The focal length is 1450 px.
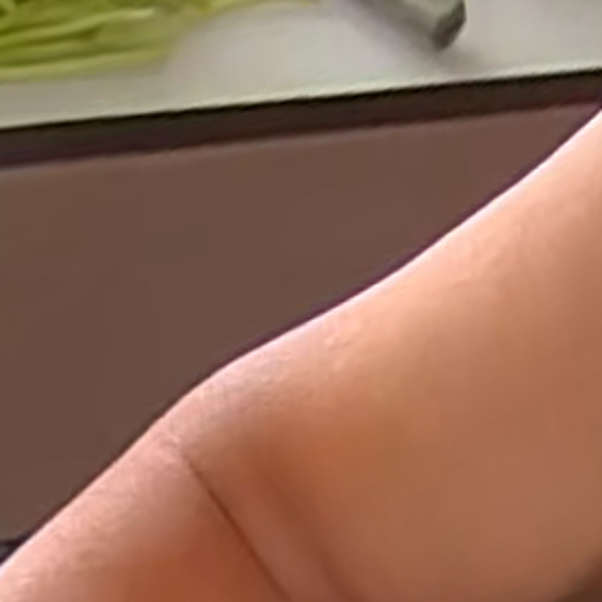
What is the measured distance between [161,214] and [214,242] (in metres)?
0.043

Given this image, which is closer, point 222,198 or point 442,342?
point 442,342

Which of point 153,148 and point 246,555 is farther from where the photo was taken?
point 153,148

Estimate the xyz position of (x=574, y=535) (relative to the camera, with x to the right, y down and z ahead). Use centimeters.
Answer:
(5.3, 4.5, 27.6)

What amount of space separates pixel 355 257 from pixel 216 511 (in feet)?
1.651

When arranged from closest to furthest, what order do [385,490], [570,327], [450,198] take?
1. [570,327]
2. [385,490]
3. [450,198]

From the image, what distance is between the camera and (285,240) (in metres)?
0.775

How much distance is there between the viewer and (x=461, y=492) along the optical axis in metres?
0.287

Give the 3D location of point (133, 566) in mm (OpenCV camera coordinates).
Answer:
(-35, 55, 300)

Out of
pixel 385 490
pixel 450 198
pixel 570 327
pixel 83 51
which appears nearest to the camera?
pixel 570 327

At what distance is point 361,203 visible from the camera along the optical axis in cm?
77.8

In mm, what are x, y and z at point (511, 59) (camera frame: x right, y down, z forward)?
(274, -312, 1891)

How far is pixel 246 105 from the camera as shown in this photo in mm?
692

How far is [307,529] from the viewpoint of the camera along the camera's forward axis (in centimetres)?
30.3

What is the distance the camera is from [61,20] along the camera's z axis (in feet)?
2.259

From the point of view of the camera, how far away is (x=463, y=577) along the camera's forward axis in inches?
11.41

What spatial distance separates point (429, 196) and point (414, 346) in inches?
19.71

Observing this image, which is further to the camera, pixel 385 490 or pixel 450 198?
pixel 450 198

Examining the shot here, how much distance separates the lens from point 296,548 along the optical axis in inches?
11.92

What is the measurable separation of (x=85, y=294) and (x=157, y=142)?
0.104 metres

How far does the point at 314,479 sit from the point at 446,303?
0.153 ft

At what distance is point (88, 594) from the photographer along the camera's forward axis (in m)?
0.295

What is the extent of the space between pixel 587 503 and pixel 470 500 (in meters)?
0.025
